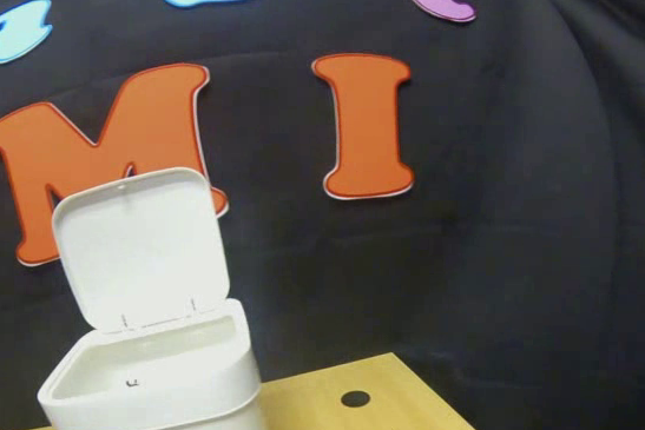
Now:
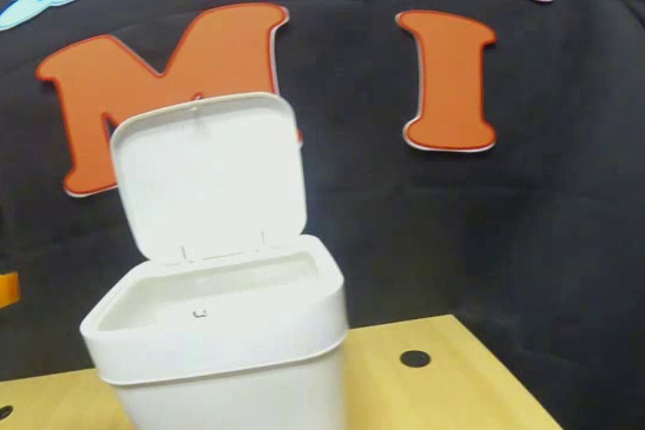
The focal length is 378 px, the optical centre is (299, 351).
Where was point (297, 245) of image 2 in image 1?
[223, 309]
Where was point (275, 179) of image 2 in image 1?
[198, 249]
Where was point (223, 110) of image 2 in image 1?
[147, 186]
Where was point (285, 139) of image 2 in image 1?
[204, 211]
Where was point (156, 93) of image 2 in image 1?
[92, 163]
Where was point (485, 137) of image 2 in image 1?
[403, 179]
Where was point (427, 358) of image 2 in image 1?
[367, 397]
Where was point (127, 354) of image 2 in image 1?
[79, 416]
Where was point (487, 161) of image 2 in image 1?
[408, 202]
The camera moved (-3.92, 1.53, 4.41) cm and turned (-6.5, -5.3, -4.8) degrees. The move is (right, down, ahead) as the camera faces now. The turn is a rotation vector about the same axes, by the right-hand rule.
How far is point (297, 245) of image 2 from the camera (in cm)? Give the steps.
In image 1: (223, 309)
Lens distortion: too large to triangulate
Depth by eye ≈ 38.1 cm
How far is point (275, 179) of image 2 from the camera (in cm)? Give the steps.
In image 1: (198, 249)
Lens distortion: too large to triangulate
Depth by eye ≈ 34.8 cm
